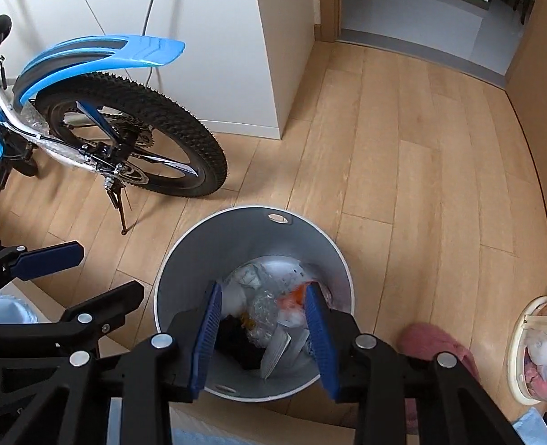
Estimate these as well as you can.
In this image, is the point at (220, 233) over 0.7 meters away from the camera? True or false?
false
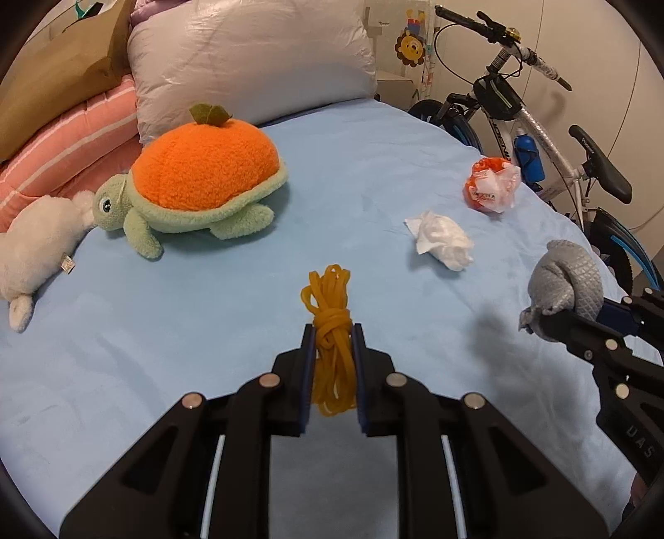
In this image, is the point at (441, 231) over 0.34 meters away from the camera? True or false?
false
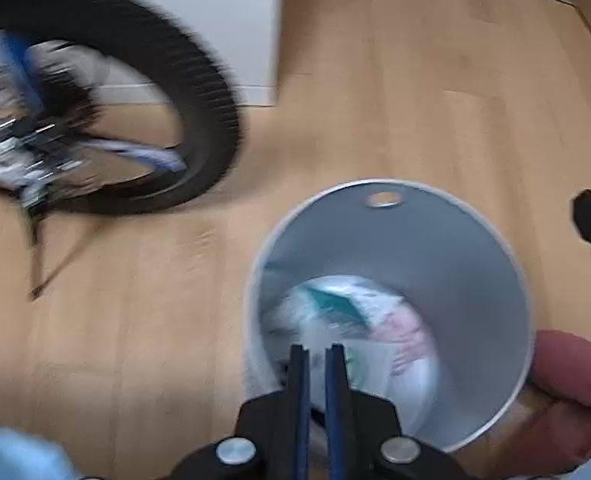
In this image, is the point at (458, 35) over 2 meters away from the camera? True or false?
false
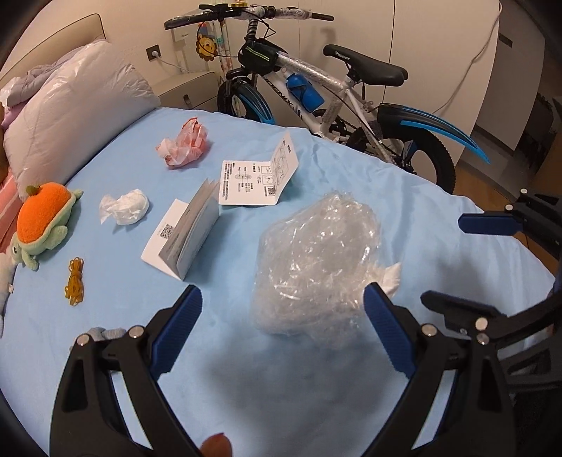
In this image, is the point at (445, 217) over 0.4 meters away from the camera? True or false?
false
